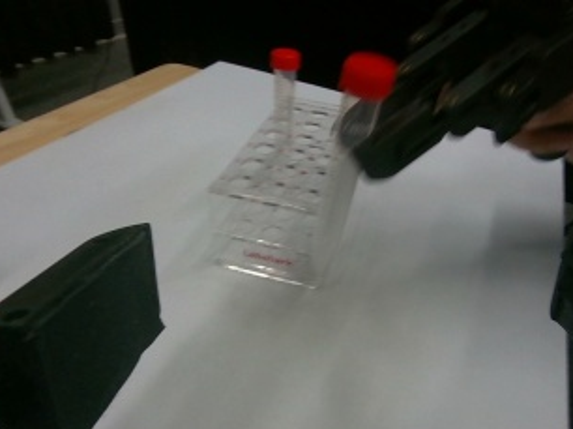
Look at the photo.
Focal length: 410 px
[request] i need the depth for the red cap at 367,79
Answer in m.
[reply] Looks like 0.159m.
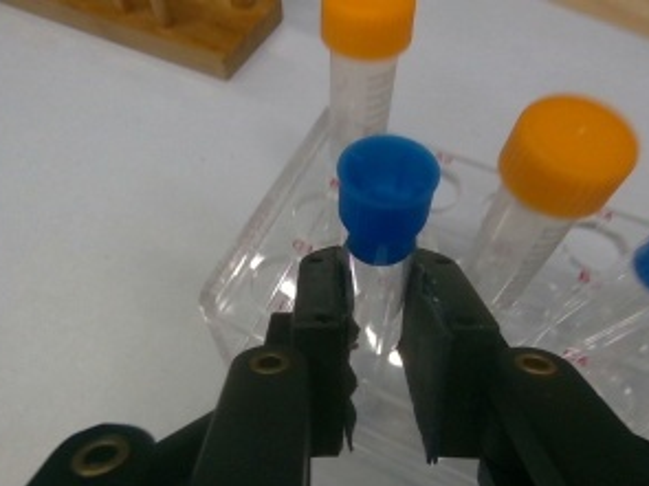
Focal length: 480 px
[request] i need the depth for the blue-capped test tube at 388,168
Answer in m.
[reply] Looks like 0.071m.
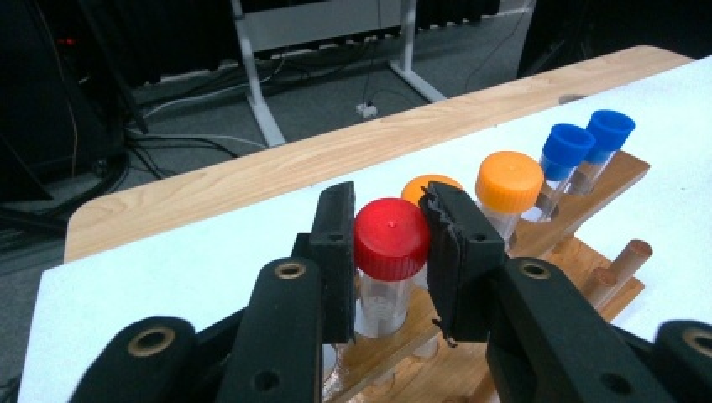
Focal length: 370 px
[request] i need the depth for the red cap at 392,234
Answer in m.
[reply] Looks like 0.091m.
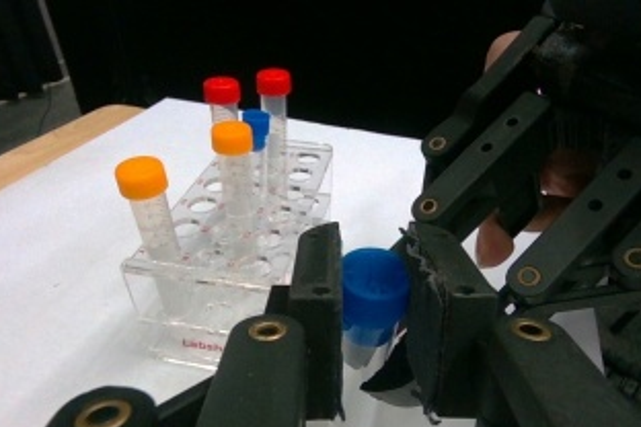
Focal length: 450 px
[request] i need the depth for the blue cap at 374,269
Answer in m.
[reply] Looks like 0.096m.
